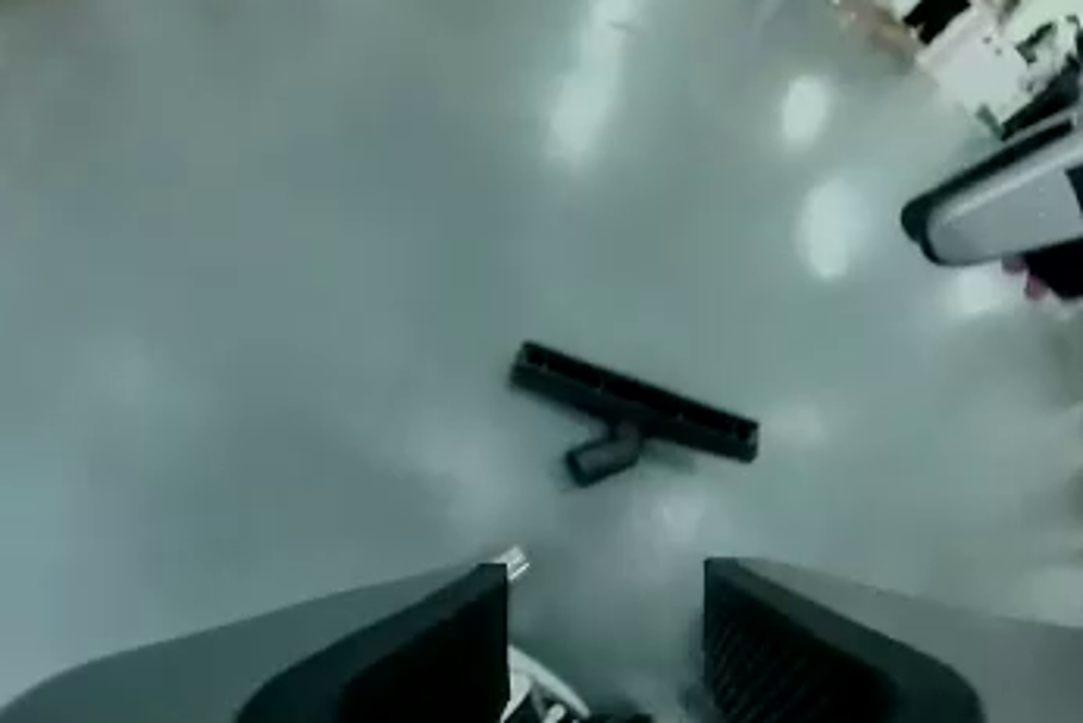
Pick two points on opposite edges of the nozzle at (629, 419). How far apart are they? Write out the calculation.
Real size ≈ 10.1 cm
Opposite edges: (610, 476), (643, 382)
Apparent size = √((643 - 610)² + (476 - 382)²) = 100 px
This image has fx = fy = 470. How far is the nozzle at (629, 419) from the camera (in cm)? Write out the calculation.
Depth = focal length × real size / apparent size = 470 × 10.1 / 100 = 47.5 cm
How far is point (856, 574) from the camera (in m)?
0.515
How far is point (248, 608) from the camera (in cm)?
29.8
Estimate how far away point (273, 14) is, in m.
0.537
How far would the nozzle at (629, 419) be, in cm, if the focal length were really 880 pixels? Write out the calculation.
Depth = focal length × real size / apparent size = 880 × 10.1 / 100 = 88.9 cm
